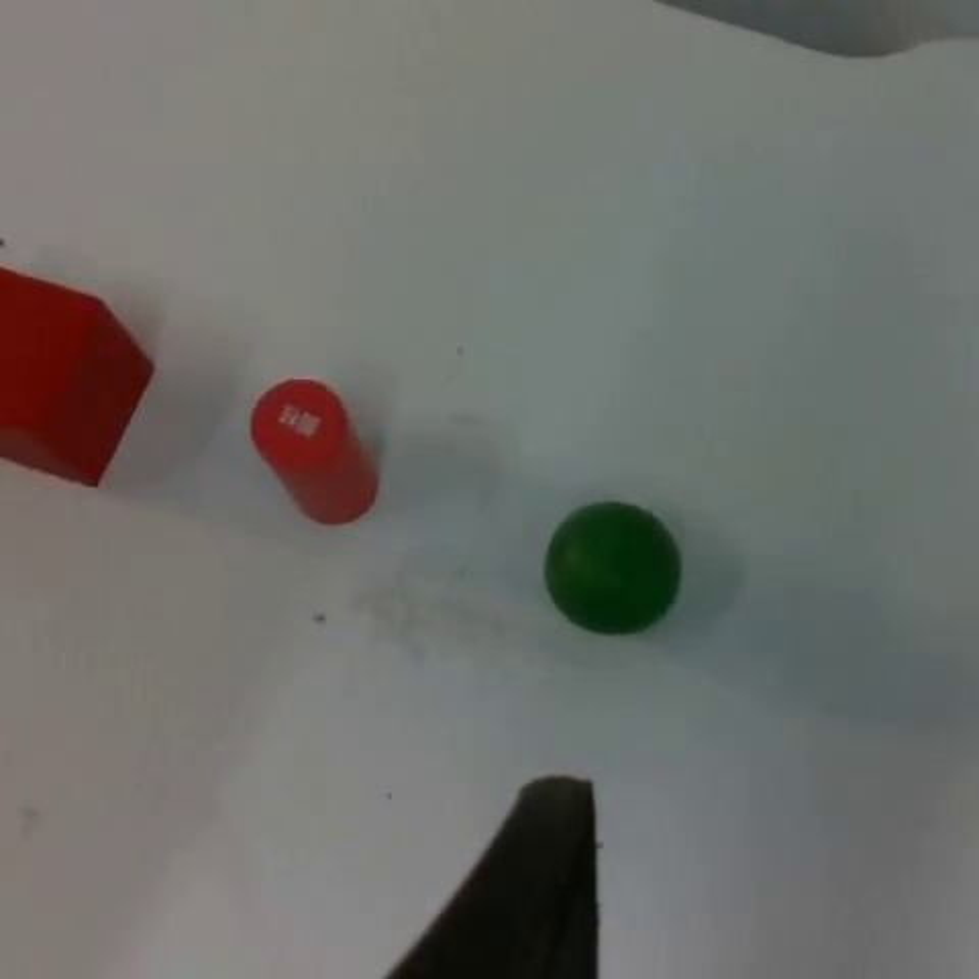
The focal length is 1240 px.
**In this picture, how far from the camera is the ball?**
about 390 millimeters

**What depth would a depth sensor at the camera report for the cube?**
about 387 millimeters

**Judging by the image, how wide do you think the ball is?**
about 43 millimeters

